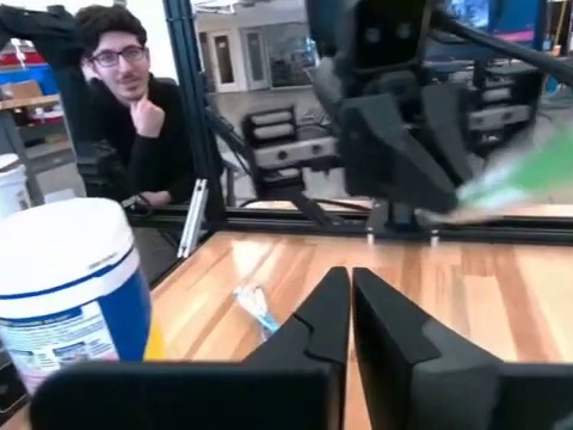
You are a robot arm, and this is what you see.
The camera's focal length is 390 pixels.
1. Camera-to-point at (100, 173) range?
0.800 meters
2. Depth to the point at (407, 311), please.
0.076 meters
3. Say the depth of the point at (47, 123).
3.367 meters
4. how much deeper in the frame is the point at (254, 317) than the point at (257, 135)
0.281 meters
